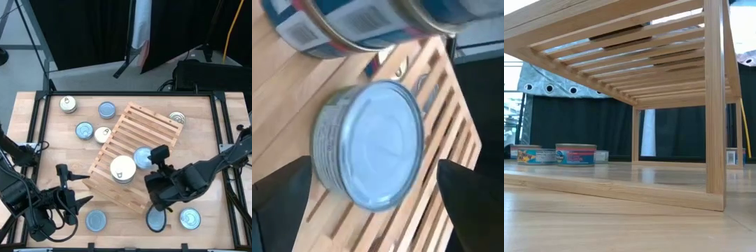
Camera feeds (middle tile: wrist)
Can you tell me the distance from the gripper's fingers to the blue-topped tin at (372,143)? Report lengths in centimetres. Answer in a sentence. The blue-topped tin at (372,143) sits 3.3 centimetres from the gripper's fingertips.
